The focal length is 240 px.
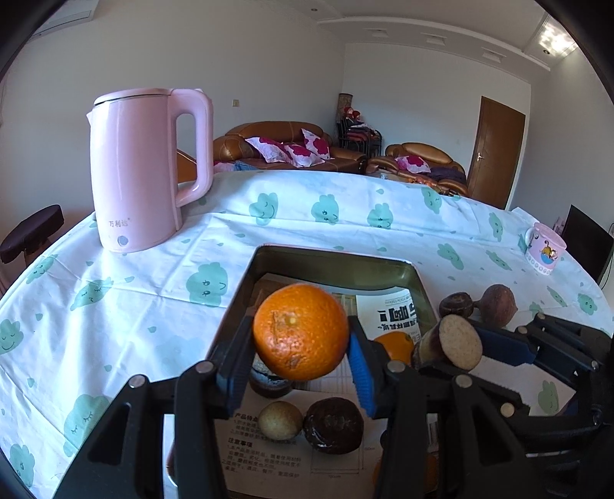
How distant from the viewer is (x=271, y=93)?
7.994 ft

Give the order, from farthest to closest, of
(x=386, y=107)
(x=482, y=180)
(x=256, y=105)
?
(x=386, y=107) → (x=482, y=180) → (x=256, y=105)

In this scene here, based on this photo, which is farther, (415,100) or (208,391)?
(415,100)

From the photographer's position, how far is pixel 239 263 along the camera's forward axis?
0.845 ft

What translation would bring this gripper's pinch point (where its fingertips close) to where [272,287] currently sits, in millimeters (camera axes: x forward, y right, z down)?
(95, -27, -11)

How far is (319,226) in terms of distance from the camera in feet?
1.14

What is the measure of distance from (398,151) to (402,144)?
6.63 inches

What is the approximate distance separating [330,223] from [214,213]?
0.592 ft

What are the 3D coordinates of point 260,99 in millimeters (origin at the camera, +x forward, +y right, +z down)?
(2365, -491, -2023)

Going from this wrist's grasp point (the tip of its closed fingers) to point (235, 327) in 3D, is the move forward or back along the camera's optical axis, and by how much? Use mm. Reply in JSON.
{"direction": "forward", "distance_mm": 31}

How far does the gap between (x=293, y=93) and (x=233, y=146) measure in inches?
61.33

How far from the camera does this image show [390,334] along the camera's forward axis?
0.15 metres

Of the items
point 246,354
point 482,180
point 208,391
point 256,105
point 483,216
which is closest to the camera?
point 208,391

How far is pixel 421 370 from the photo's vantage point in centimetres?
8.9

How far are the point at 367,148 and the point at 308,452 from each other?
3990 millimetres

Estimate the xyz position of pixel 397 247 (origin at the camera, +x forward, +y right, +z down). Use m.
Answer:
(0.319, 0.141, -0.023)

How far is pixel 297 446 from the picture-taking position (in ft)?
0.36

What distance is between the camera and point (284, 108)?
2724mm

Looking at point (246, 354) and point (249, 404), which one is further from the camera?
point (249, 404)

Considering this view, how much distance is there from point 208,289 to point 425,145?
13.228 ft

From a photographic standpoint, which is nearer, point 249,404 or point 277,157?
point 249,404

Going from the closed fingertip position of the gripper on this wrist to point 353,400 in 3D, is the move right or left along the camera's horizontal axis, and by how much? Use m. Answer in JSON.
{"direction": "right", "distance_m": 0.037}

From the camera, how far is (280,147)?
2122mm

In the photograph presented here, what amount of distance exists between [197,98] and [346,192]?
0.27 metres

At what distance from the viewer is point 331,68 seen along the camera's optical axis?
3.07 meters

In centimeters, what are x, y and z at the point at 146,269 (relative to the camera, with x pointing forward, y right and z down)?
(23.3, -18.2, 0.8)

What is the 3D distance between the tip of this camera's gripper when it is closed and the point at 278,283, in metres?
0.10
